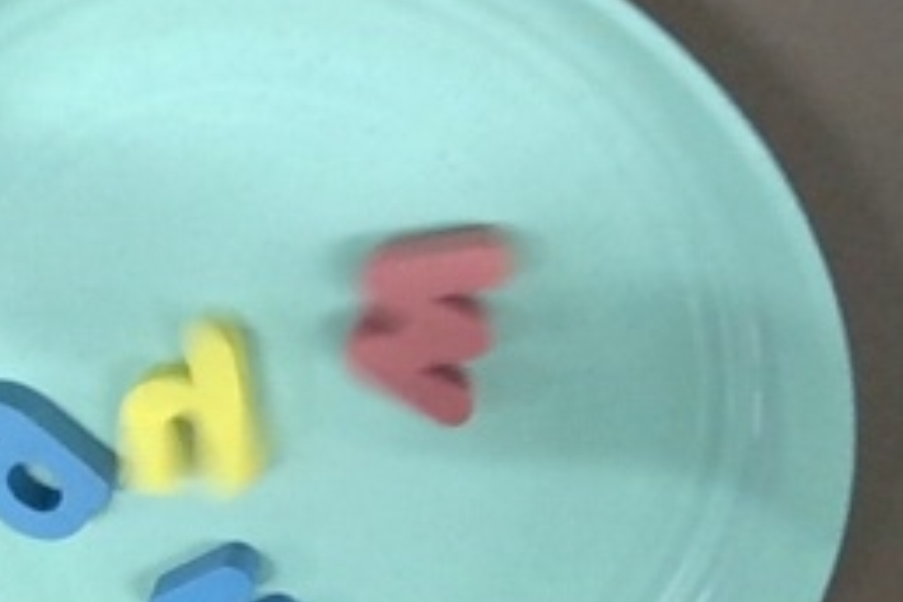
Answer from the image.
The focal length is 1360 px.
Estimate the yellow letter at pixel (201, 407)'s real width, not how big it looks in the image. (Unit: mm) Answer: Close to 25 mm.
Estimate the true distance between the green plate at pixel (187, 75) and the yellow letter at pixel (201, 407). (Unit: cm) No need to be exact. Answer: Just about 6 cm.
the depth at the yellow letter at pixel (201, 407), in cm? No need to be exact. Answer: Roughly 25 cm from the viewpoint.
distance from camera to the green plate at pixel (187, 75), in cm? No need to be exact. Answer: That's 23 cm.
